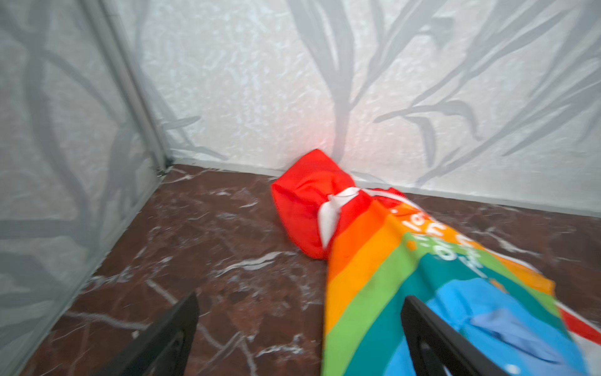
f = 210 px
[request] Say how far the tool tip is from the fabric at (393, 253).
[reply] about 276 millimetres
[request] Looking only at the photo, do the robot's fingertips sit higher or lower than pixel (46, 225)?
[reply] lower
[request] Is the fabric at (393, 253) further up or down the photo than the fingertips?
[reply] up
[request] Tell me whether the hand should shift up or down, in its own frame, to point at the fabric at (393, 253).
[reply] down
